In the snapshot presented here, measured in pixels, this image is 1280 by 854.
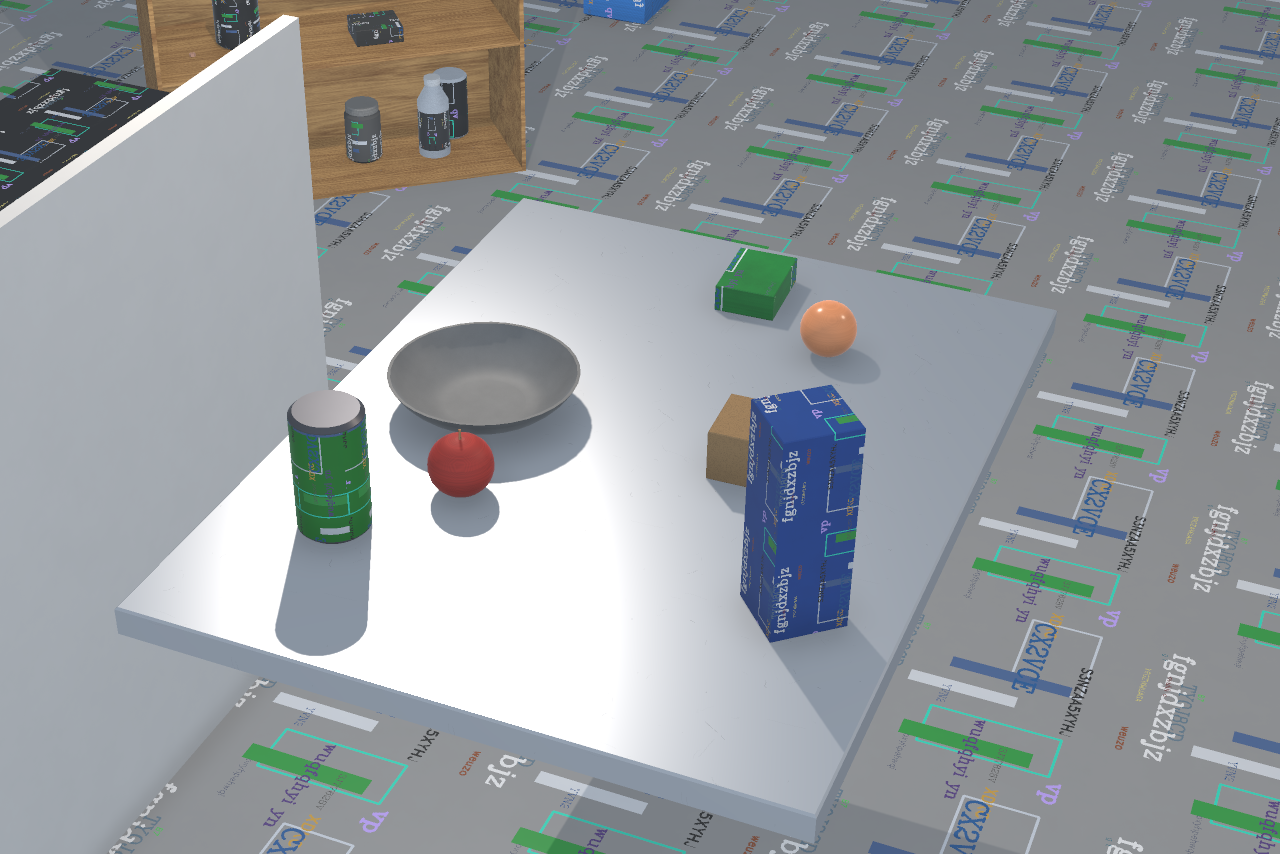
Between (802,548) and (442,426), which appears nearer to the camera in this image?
(802,548)

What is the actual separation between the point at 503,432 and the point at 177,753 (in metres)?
0.800

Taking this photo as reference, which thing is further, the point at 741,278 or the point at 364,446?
the point at 741,278

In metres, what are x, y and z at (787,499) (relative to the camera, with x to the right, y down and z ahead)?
(0.115, 0.057, 1.602)

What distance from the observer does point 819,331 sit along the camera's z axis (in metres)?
2.015

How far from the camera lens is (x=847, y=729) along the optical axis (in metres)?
1.596

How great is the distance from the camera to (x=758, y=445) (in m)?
1.624

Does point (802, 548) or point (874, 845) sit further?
point (874, 845)

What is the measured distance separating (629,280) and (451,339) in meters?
0.246

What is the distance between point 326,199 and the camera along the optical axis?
3686mm

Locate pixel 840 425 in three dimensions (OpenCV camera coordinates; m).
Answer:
(0.156, -0.001, 1.591)

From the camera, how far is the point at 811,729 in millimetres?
1596

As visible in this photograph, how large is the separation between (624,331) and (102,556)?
24.36 inches

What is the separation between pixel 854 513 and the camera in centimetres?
163.4

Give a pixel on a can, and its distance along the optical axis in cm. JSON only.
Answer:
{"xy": [330, 466], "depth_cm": 173.1}

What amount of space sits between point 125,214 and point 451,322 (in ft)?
1.149

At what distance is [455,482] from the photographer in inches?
71.26

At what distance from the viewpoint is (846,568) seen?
1.664 m
